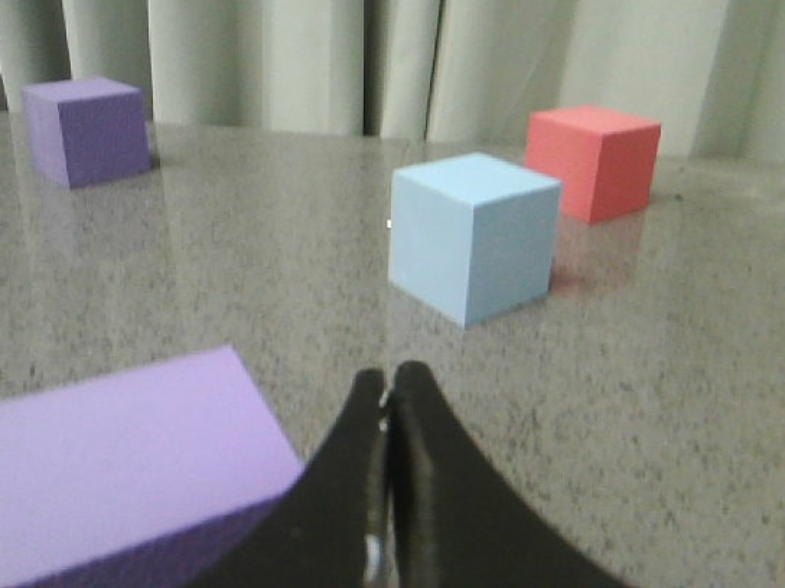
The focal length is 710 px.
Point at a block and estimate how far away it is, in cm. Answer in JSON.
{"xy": [474, 216], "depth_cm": 31.8}
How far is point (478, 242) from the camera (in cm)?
32.6
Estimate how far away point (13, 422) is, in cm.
16.9
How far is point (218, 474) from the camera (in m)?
0.155
